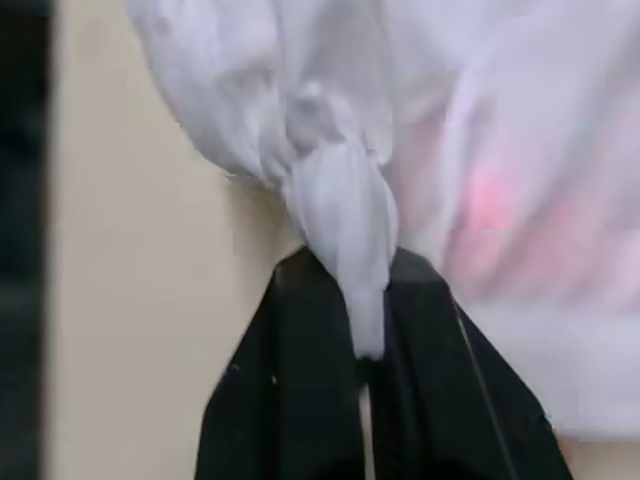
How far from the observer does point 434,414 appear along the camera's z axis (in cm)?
6.3

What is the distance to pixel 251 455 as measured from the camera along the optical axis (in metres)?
0.062

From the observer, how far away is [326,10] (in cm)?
8.8

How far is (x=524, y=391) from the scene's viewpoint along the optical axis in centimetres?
6.9

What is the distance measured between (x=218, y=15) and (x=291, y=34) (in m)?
0.015

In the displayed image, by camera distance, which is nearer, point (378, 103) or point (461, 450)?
point (461, 450)

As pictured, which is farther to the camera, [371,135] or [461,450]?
[371,135]

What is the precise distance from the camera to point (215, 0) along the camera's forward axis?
0.316 feet

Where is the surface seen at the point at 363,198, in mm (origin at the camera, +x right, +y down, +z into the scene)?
(5, -5, 77)

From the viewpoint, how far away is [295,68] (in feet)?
0.283

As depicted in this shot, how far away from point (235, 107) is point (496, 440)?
5.6 centimetres

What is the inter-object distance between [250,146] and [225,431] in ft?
0.137

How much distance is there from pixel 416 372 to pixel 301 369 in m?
0.011

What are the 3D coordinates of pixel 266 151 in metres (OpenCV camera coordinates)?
(-0.007, -0.012, 0.089)

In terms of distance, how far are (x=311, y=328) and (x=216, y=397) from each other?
0.012 m

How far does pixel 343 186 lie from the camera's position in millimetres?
78

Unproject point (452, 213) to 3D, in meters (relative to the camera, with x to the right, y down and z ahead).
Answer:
(0.023, -0.005, 0.114)

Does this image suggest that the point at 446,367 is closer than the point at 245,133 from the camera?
Yes

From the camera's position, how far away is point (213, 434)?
0.065 m

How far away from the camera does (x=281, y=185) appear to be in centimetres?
8.7
